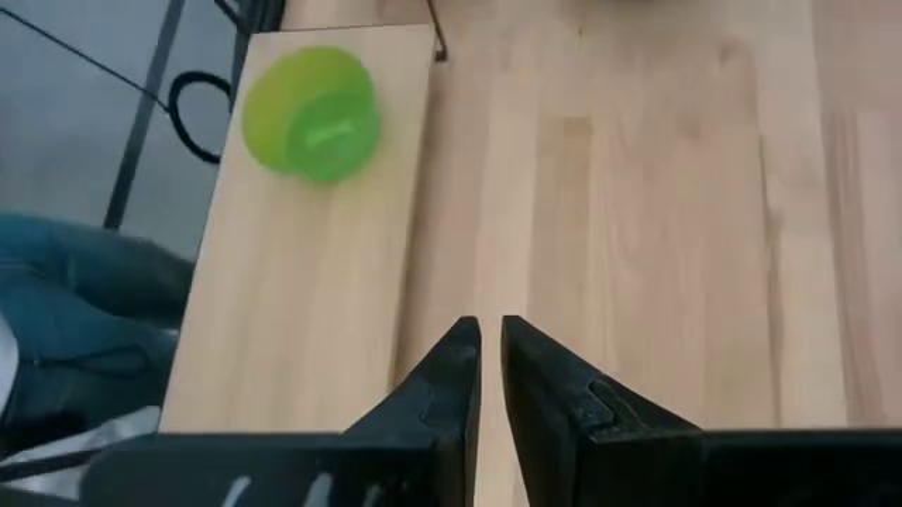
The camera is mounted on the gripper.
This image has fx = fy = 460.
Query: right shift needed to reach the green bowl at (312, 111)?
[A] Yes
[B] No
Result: [B] No
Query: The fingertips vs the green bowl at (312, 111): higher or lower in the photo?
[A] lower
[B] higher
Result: [A] lower
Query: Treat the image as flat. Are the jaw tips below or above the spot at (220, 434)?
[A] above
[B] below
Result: [A] above
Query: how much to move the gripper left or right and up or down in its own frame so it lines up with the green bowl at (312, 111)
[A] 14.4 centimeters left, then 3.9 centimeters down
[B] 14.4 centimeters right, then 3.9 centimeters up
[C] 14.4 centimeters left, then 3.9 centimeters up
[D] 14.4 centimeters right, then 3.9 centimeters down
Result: [C] 14.4 centimeters left, then 3.9 centimeters up
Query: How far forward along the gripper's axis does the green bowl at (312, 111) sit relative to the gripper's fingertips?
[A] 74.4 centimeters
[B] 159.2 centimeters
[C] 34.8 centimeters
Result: [C] 34.8 centimeters
